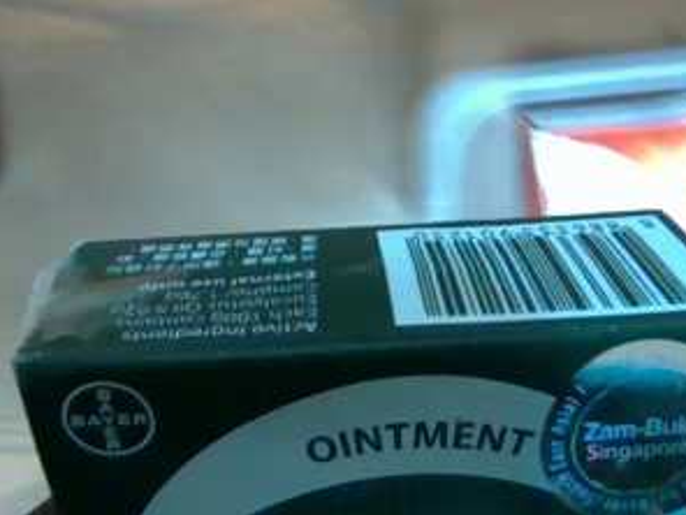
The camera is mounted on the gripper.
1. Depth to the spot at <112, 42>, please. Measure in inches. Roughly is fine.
11 in
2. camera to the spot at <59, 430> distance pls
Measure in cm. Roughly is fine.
6 cm
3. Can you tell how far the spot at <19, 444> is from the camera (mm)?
343 mm
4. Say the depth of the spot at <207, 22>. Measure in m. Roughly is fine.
0.29 m
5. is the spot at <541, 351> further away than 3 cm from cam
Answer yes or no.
yes
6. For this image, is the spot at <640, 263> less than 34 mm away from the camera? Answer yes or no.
no
